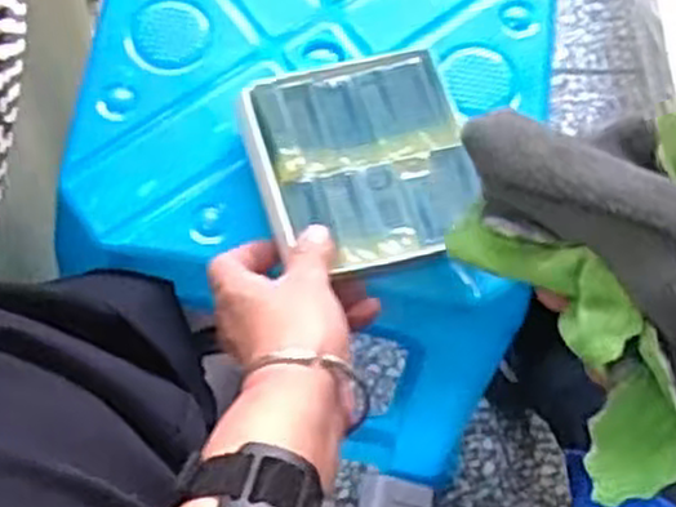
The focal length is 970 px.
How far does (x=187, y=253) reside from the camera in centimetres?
55.2

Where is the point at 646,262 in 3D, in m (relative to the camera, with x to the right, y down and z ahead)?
(0.108, 0.003, 0.344)

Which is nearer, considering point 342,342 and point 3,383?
point 3,383

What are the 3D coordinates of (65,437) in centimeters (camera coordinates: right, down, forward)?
(-10.5, 7.1, 37.1)

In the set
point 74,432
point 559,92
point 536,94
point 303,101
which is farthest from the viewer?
point 559,92

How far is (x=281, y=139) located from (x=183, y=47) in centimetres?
11.5

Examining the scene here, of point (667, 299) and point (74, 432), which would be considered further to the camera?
point (74, 432)

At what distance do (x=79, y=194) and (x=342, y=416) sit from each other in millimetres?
220

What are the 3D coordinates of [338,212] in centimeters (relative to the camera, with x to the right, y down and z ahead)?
(0.0, -2.2, 52.5)

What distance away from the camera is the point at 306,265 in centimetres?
48.2

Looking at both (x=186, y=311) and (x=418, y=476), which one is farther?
(x=418, y=476)

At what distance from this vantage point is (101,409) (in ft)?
1.297

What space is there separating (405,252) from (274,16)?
0.608ft

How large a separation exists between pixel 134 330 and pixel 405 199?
0.543 ft

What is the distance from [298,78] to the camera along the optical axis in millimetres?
548

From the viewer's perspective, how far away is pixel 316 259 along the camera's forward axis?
1.590 ft

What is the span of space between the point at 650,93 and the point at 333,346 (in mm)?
873

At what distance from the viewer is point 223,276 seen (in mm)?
486

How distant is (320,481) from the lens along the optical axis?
39.6 cm

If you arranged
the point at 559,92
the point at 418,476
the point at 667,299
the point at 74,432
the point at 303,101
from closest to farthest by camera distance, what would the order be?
the point at 667,299 → the point at 74,432 → the point at 303,101 → the point at 418,476 → the point at 559,92

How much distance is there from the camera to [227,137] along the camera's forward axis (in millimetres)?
577

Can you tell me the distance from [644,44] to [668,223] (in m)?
0.941

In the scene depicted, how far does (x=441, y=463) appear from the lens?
0.972 metres
